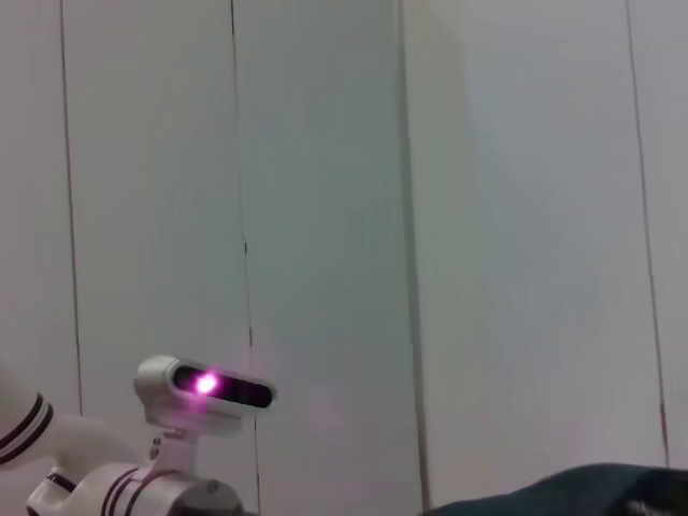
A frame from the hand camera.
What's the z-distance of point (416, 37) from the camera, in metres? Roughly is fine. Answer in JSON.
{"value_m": 1.3}
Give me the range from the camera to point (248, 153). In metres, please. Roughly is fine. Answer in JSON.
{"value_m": 1.4}
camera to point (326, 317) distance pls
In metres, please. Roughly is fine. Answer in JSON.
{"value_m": 1.4}
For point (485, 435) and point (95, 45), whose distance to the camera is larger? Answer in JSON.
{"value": "point (95, 45)"}
